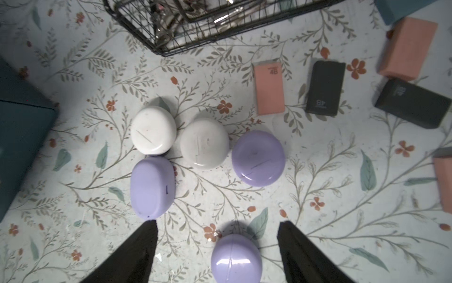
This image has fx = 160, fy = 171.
Would you say the lilac case at 153,186 is left or right of the gripper?
left
What is the depth gap between the gripper fingertips and the lilac case at 153,186, along the approach direction only in meters? Round it.
0.05 metres
